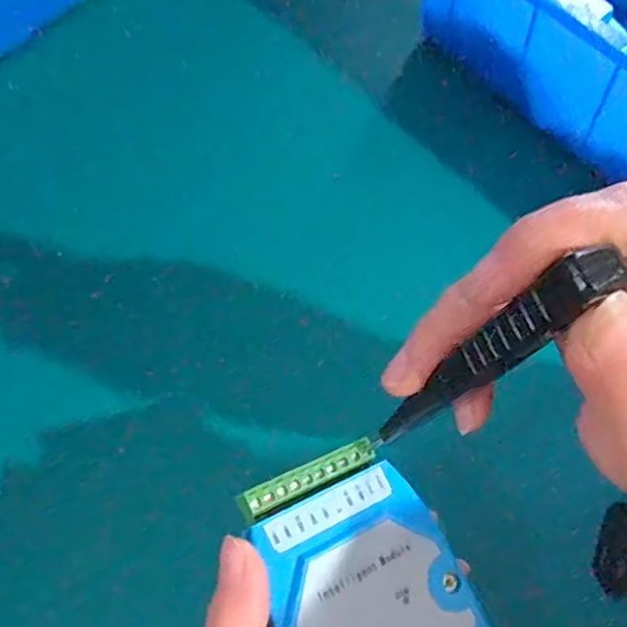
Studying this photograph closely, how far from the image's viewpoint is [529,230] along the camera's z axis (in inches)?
5.87

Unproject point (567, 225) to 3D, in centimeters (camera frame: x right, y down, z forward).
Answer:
(5.8, -2.0, 14.6)

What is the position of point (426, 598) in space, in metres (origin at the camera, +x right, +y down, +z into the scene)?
(0.039, 0.100, 0.216)

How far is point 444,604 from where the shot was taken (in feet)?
0.712

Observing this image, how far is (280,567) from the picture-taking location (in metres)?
0.208

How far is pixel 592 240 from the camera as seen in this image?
0.144 meters

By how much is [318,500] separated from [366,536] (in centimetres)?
2.1

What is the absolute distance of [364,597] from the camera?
21.1 centimetres

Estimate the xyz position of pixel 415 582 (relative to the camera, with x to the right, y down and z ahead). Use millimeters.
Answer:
(36, 95, 218)

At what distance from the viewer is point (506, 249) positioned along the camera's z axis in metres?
0.151

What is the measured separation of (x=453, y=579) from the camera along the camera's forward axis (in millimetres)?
223

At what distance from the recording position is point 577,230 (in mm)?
145

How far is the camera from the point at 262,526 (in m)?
0.215
